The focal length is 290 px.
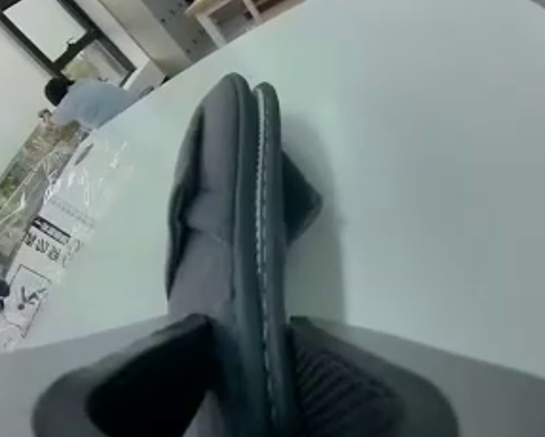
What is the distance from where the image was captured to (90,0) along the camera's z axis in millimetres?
2247

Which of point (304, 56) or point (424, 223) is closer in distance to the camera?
point (424, 223)

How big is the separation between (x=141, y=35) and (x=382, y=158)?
142.36 inches

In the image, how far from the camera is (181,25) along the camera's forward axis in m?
2.913

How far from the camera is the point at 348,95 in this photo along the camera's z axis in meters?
0.228

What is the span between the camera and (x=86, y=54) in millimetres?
2487

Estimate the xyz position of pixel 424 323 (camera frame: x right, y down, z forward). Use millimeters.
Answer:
(70, 50, 125)

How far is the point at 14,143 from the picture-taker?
1801 millimetres

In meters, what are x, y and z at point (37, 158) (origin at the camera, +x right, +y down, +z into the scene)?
(-2.067, -0.470, 1.998)

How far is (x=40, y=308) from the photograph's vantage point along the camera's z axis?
296 millimetres

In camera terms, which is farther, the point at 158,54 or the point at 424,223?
the point at 158,54

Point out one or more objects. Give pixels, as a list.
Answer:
- grey slipper (230, 194)

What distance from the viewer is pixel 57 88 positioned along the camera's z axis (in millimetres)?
1708

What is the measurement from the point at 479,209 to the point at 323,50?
0.800ft

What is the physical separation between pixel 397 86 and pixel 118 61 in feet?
12.311

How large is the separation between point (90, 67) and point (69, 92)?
1.185 metres

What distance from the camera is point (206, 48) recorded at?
130.37 inches

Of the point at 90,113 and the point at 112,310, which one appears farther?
the point at 90,113
